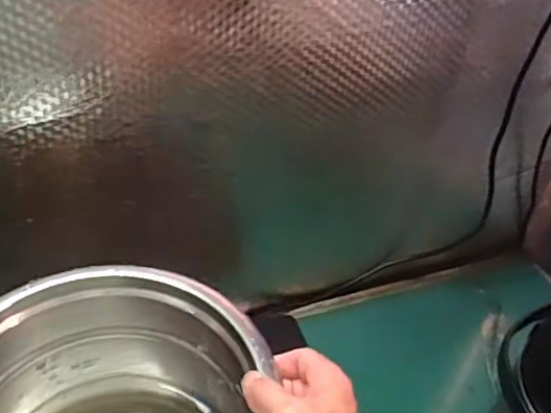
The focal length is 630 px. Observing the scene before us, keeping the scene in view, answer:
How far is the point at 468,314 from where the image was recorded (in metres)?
0.998

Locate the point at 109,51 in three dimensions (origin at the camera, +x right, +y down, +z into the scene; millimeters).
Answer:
(-152, -141, 561)

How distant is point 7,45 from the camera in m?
0.524

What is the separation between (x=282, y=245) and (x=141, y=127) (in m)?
0.336

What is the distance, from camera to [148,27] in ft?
1.842

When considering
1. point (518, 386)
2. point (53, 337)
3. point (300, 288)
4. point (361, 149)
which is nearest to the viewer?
point (53, 337)

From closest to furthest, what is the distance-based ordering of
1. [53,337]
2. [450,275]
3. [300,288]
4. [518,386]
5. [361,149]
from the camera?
[53,337], [518,386], [361,149], [300,288], [450,275]

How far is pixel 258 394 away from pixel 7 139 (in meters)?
0.340

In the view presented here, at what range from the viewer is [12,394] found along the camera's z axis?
21.49 inches

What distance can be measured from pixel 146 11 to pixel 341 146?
14.17 inches

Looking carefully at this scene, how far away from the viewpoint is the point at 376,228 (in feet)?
2.985

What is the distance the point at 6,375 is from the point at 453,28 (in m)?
0.577

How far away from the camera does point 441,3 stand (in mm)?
679

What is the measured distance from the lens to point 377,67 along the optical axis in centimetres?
70.0

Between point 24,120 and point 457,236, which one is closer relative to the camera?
point 24,120

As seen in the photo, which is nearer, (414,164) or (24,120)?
(24,120)

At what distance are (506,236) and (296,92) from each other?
55.5 centimetres

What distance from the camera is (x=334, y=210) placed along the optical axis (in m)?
0.897

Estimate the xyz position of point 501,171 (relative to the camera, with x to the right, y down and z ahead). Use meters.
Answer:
(0.352, -0.056, 0.983)

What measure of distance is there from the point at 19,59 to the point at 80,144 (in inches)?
4.28

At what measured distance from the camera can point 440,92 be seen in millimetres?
790

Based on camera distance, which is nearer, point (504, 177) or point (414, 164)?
point (414, 164)

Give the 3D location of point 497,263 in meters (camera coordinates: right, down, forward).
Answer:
(0.374, 0.094, 1.072)
